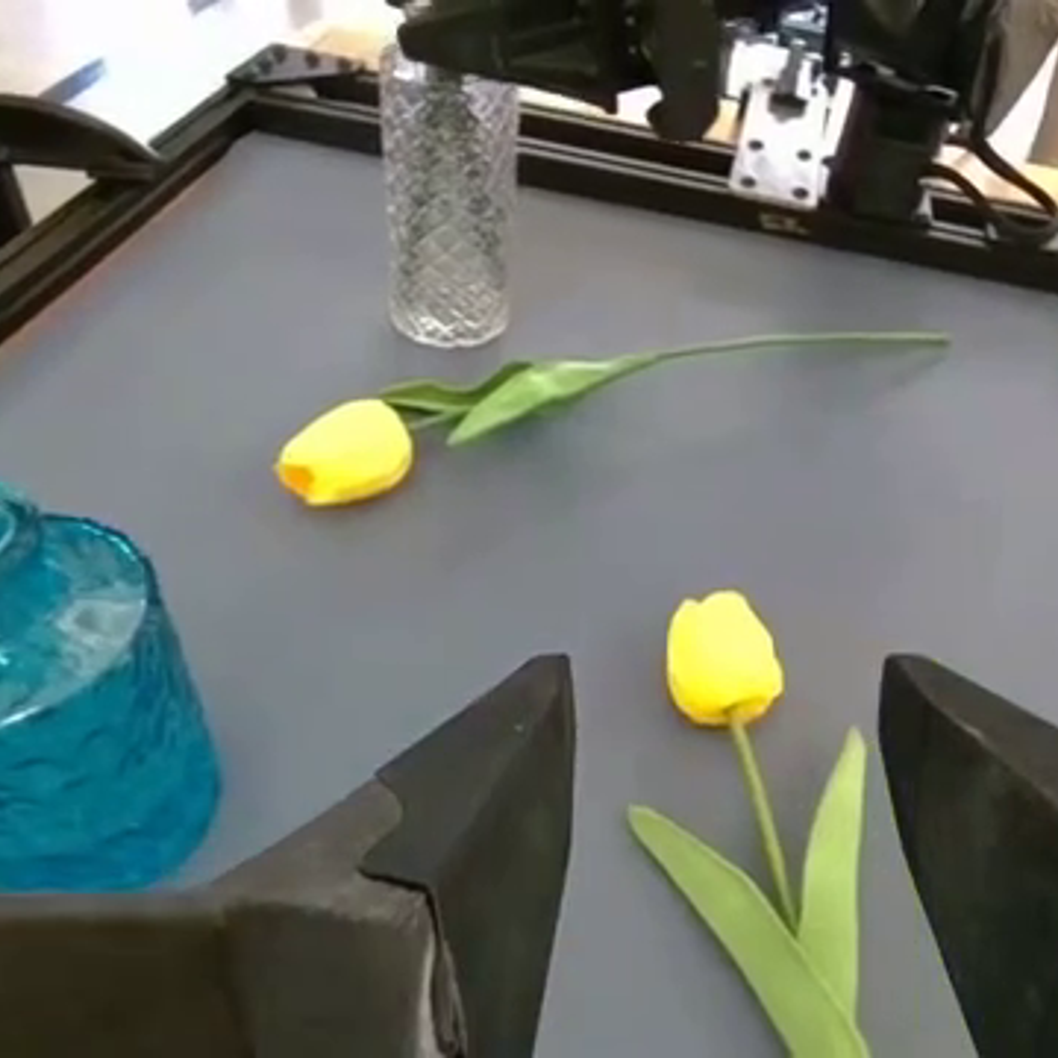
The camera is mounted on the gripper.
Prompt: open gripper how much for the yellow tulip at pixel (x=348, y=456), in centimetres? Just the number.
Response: 4.6

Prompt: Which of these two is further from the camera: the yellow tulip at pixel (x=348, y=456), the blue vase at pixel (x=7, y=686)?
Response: yellow tulip

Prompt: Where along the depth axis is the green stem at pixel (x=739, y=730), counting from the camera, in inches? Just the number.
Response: 11.5

